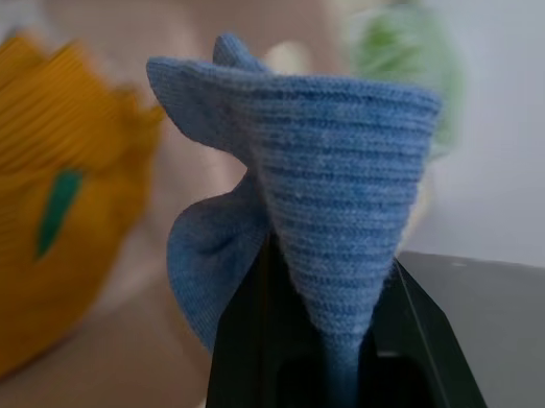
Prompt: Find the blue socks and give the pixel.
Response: x=305, y=219

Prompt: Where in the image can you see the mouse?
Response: not in frame

